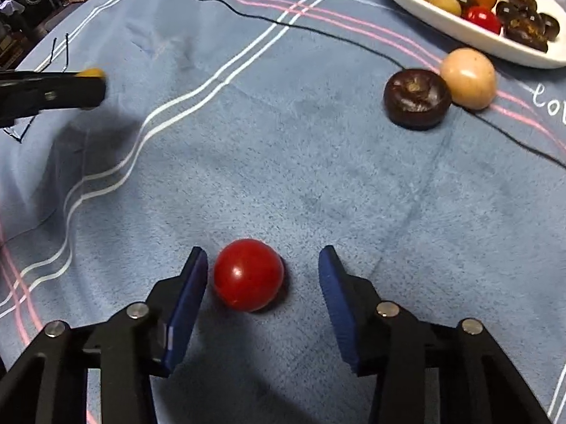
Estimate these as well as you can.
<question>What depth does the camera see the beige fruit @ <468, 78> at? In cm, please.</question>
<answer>Roughly 14.5 cm</answer>
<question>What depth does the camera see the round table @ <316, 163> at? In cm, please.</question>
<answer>Roughly 16.1 cm</answer>
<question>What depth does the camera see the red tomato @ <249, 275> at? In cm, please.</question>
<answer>Roughly 11.3 cm</answer>
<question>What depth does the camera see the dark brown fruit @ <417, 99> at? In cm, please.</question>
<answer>Roughly 14.9 cm</answer>
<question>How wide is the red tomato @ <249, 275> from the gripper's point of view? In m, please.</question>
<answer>Roughly 0.029 m</answer>
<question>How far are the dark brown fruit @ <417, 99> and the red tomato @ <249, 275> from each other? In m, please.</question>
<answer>Roughly 0.131 m</answer>
